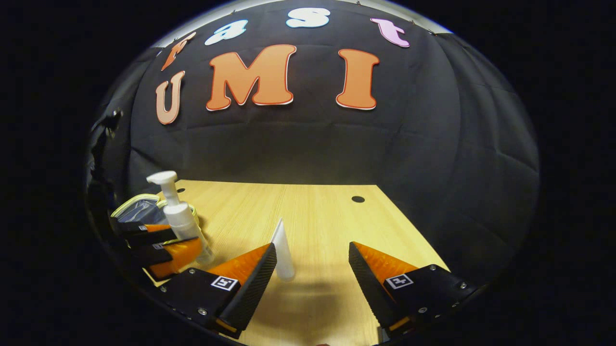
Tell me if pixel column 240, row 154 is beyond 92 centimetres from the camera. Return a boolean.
False
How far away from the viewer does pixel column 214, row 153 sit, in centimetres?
I'd say 59.3 centimetres.
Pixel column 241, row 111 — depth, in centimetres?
Depth: 49.7 centimetres.
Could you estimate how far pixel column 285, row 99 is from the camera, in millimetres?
Its depth is about 485 millimetres.
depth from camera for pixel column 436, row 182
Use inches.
It's 21.2 inches away.
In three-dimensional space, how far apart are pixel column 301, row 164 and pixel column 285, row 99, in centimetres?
Close to 30.9 centimetres.
